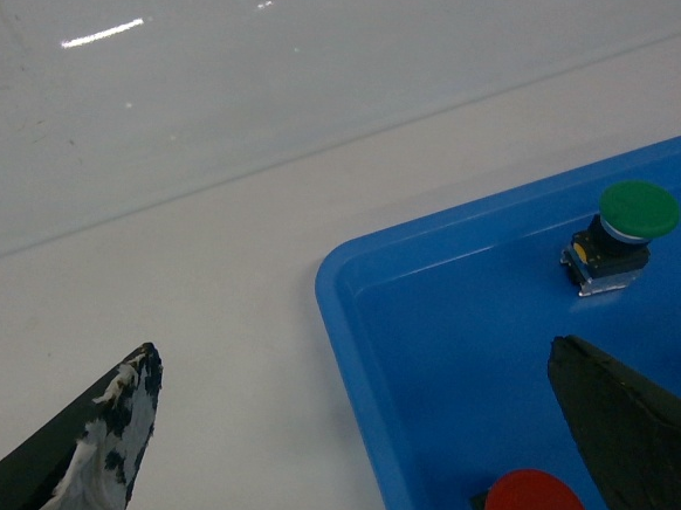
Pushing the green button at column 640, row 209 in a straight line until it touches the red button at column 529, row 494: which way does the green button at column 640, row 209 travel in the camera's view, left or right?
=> Left
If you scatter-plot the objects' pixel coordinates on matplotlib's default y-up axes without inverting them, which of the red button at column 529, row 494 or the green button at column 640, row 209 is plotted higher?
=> The red button
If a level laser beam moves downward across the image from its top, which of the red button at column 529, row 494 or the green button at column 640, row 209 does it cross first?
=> The green button
